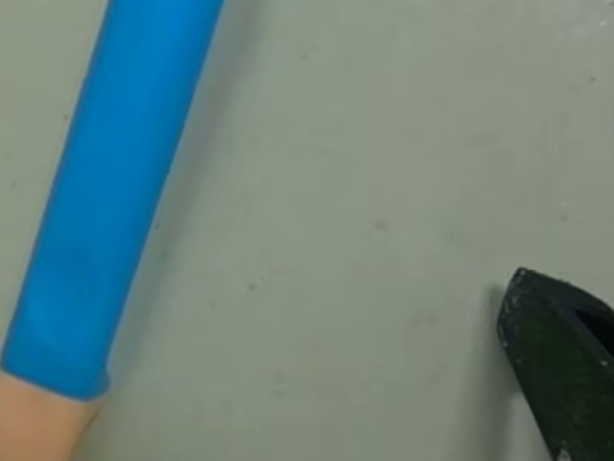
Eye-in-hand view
depth of the surface at (193, 264)
Use millimeters.
Answer:
141 millimetres
Give the depth of the surface at (234, 296) relative to the camera. Use millimeters.
Answer:
140 millimetres
How far off is the surface at (40, 349) from whoever took this picture (millimeters)?
Answer:
126 millimetres
The surface at (613, 258) and the surface at (234, 296): distance (millimeters)?
Answer:
48 millimetres
In this image, is the surface at (202, 106) over 300 millimetres away from the camera? Reply YES or NO.
Answer:
NO
